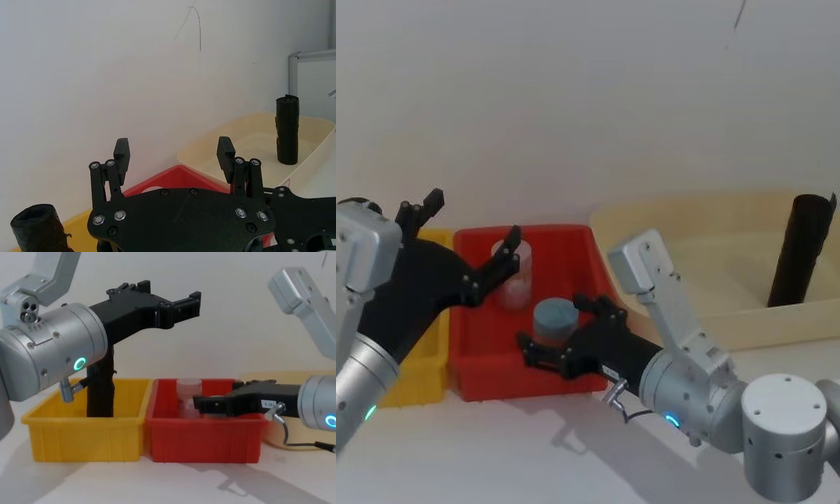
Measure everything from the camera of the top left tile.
the bag at 287,128 overall length (centimetres)	16.9
